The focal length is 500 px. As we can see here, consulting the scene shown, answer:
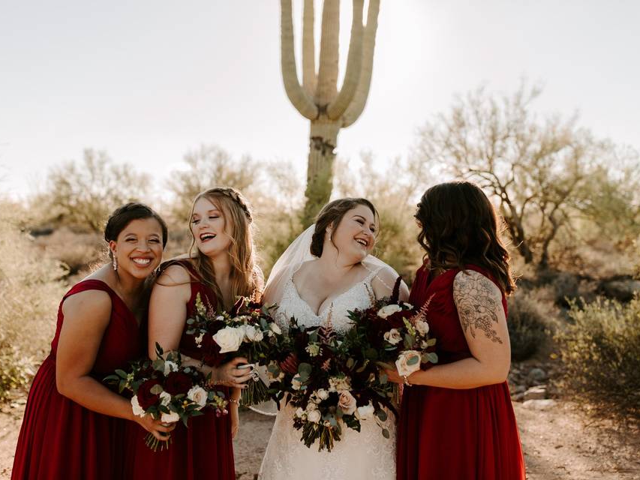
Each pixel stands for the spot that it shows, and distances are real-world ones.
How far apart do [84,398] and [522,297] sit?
1047 centimetres

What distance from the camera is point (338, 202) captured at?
11.5ft

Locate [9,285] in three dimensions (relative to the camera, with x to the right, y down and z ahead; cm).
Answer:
(-563, 82, 911)

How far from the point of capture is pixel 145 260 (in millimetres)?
2861

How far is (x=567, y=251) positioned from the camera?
686 inches

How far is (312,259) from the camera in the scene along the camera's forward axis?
3751 millimetres

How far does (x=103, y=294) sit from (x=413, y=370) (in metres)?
1.66

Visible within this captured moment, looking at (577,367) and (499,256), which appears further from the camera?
(577,367)

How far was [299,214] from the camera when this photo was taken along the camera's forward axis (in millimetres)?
10341

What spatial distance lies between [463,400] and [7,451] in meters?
5.64

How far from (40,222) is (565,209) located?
25.3 m

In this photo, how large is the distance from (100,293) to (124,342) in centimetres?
29

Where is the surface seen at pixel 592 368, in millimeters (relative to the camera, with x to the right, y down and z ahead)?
(3705, 1750, 6761)

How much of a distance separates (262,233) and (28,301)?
4688mm

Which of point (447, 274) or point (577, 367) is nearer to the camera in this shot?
point (447, 274)

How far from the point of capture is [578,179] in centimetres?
1702

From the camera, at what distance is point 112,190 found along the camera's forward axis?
27943mm

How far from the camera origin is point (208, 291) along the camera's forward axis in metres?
2.90

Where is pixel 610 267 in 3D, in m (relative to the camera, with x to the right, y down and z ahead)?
(9.40, 0.89, 16.08)

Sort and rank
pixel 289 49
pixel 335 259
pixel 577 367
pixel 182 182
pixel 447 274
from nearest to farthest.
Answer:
pixel 447 274 < pixel 335 259 < pixel 577 367 < pixel 289 49 < pixel 182 182

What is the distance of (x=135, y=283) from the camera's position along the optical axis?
9.73 ft

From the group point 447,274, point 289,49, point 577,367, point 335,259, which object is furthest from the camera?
point 289,49

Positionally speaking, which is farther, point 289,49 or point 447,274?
point 289,49
